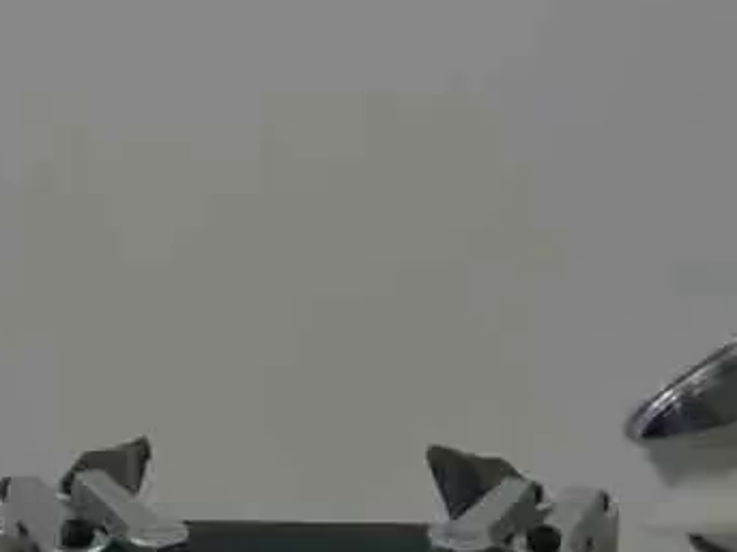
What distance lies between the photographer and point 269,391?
2.295ft

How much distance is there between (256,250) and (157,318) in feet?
0.402

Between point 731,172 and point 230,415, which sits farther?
point 731,172

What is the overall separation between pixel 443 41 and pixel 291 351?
0.390 meters

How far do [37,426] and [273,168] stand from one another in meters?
0.355

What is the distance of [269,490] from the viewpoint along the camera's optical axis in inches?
26.91

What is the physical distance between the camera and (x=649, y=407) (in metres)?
0.530

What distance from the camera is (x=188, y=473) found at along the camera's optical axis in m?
0.672

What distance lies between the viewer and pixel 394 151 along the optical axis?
0.777 meters

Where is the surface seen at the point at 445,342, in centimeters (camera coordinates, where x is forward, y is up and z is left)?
(74.5, -6.8, -7.5)

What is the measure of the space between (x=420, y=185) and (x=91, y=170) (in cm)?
34.6

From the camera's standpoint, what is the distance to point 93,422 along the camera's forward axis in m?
0.665

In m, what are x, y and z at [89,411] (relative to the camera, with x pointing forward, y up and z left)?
(0.665, -0.134, 0.275)

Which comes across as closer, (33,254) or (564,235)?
(33,254)

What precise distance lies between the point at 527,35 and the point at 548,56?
0.035m

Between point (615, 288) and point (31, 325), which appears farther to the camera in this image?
point (615, 288)

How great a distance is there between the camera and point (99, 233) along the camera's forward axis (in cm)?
69.0

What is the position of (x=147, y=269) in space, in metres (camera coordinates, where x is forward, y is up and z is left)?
(0.695, 0.007, 0.225)

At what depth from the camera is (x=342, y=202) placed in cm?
75.2

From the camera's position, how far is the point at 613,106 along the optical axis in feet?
2.799
